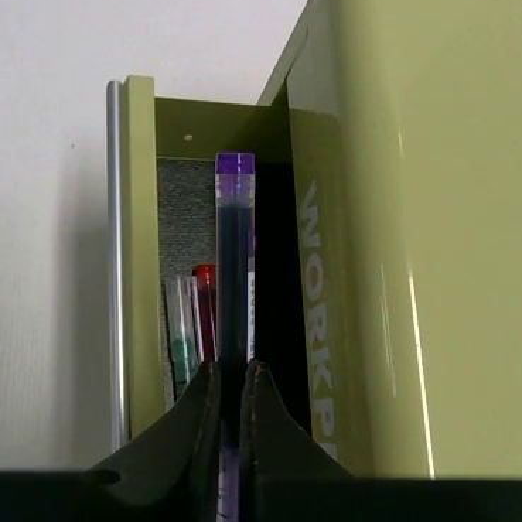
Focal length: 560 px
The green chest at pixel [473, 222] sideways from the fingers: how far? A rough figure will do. Seen from the wrist camera, the green chest at pixel [473, 222] is offset from the fingertips by 73 millimetres right.
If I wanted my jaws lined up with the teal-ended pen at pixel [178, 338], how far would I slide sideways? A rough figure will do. For the fingers to line up with the teal-ended pen at pixel [178, 338], the hand should shift 32 millimetres left.
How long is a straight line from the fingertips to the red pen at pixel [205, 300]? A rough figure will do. The red pen at pixel [205, 300] lies roughly 117 millimetres from the fingertips.
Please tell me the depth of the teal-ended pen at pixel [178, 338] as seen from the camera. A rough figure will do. From the lens, the teal-ended pen at pixel [178, 338] is about 258 millimetres away.
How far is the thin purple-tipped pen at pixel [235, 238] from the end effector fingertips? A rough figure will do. The gap between the jaw tips and the thin purple-tipped pen at pixel [235, 238] is about 39 millimetres.
